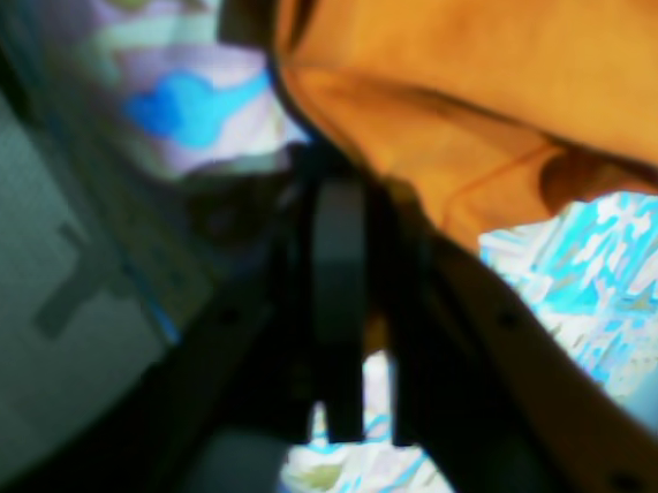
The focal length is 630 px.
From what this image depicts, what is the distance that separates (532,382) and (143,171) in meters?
0.07

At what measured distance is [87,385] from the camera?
102.1 centimetres

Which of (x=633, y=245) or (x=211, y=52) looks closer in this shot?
(x=211, y=52)

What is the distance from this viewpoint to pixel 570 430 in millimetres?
62

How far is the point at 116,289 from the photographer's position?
969 millimetres

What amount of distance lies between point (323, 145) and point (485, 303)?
1.62 inches

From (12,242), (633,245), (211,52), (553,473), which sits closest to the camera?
(553,473)

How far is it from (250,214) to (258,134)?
0.56 inches

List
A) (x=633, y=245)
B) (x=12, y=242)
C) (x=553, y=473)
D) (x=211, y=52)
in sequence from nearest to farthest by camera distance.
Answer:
(x=553, y=473) → (x=211, y=52) → (x=633, y=245) → (x=12, y=242)

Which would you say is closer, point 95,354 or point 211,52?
point 211,52

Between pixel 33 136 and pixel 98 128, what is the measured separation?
769mm

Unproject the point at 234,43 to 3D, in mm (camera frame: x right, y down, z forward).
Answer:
(-14, -29, 93)

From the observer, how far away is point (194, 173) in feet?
0.33

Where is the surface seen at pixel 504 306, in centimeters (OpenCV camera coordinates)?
(2.3, 0.8, 8.2)

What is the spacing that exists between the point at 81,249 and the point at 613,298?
0.79m

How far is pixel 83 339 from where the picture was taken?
38.37 inches

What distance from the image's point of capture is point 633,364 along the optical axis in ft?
1.14

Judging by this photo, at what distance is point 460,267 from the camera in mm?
90

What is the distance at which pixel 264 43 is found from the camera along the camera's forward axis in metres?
0.10

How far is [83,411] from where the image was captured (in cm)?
104.0

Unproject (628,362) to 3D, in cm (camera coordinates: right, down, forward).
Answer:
(16.4, 6.3, 33.6)

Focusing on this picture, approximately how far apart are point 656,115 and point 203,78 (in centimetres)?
10.3

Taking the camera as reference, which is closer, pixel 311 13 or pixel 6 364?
pixel 311 13
